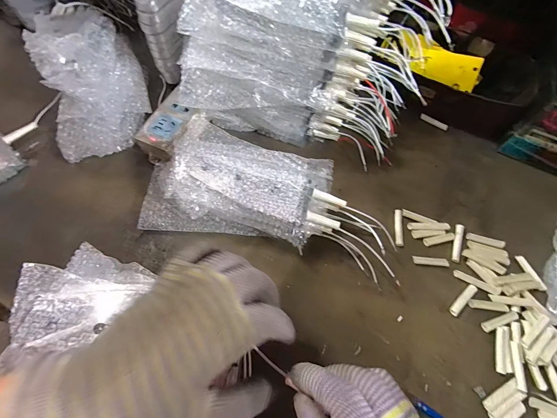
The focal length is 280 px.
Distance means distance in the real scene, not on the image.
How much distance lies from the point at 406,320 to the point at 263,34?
31.7 centimetres

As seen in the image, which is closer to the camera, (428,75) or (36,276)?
(36,276)

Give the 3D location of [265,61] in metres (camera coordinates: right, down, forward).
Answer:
(-0.013, -0.150, 0.286)

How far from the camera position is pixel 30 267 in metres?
0.225

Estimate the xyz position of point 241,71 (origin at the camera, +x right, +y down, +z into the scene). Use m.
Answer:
(-0.039, -0.143, 0.293)

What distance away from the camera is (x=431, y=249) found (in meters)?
0.324

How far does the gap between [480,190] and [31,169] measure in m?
0.571

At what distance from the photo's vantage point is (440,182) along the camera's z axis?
366 mm

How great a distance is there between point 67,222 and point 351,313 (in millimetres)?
332

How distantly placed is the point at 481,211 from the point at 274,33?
1.044ft

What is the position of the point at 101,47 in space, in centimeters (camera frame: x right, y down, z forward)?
(-21.2, -19.3, 33.6)

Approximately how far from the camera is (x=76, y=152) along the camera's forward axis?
32.6cm

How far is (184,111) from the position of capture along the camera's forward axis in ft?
1.181

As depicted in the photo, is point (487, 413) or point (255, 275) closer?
point (255, 275)

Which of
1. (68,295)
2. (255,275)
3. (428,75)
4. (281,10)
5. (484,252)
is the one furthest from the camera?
(428,75)

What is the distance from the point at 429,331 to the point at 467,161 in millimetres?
236

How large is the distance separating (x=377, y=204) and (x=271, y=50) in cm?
21.2

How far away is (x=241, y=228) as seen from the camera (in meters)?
0.315

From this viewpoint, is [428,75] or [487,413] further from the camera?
[428,75]

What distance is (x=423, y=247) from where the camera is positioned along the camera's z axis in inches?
12.78

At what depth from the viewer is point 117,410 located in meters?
0.139

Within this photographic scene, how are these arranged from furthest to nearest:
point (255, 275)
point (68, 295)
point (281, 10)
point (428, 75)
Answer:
1. point (428, 75)
2. point (281, 10)
3. point (68, 295)
4. point (255, 275)

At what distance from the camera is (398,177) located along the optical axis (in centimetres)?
36.8
